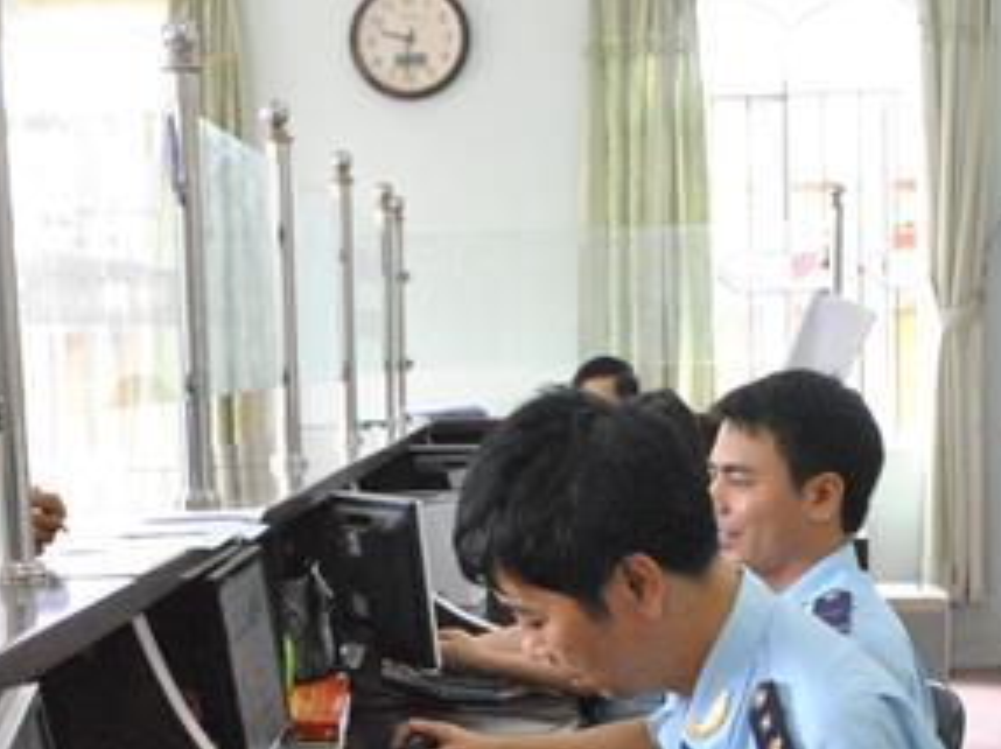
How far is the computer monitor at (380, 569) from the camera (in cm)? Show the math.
Edge pixels: (365, 492), (395, 662)
Real size ≈ 28.0 cm
Size in pixels = √((395 − 365)² + (662 − 492)²) = 173 px
Focal length ≈ 2280 px
Depth = focal length × real size ÷ size in pixels = 2280 × 28.0 ÷ 173 = 369.0 cm
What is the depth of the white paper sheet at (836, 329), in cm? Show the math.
Edge pixels: (838, 293), (808, 372)
Real size ≈ 26.2 cm
Size in pixels = √((838 − 808)² + (372 − 293)²) = 85 px
Depth = focal length × real size ÷ size in pixels = 2280 × 26.2 ÷ 85 = 702.8 cm
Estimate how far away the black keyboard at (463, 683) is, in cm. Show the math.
Edge pixels: (378, 673), (530, 696)
Real size ≈ 25.2 cm
Size in pixels = √((530 − 378)² + (696 − 673)²) = 154 px
Depth = focal length × real size ÷ size in pixels = 2280 × 25.2 ÷ 154 = 373.1 cm
